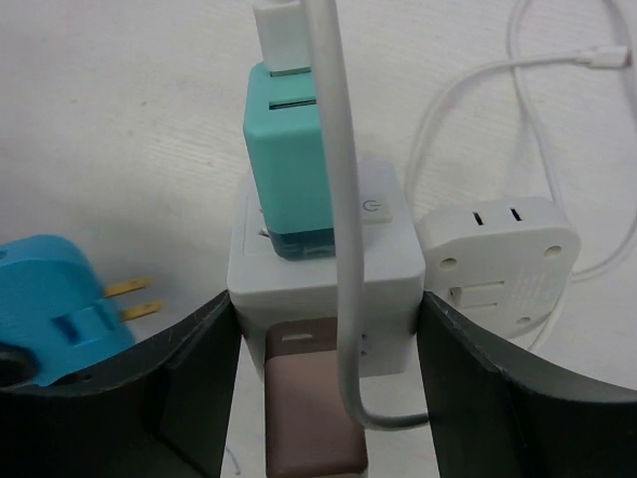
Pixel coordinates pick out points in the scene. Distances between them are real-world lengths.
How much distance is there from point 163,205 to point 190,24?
0.108m

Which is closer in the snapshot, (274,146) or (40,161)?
(274,146)

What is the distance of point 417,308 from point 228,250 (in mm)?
138

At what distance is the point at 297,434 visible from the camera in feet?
0.362

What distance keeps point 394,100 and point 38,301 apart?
19.0 centimetres

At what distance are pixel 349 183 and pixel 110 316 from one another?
0.111 meters

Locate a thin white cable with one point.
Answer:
[528, 106]

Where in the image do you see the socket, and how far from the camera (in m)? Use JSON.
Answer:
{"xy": [390, 260], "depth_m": 0.122}

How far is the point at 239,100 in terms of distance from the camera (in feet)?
0.808

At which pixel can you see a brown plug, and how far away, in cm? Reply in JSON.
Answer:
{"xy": [312, 406], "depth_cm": 11.4}

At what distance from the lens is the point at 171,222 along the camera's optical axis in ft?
0.809

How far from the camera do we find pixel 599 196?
0.216m

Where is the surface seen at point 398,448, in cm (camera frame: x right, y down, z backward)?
(4.3, 11.2, -22.1)

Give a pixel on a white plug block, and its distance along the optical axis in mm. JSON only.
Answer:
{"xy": [503, 255], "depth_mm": 135}

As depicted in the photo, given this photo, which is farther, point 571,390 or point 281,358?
point 281,358

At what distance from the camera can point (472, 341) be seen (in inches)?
3.70

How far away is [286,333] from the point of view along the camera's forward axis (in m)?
0.126

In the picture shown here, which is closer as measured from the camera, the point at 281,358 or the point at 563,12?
the point at 281,358

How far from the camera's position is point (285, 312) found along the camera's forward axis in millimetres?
126

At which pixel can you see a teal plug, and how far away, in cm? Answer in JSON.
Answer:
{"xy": [289, 168], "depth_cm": 10.4}

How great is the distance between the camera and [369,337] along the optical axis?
138 mm

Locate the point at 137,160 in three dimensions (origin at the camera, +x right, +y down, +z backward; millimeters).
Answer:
(-105, -46, -252)
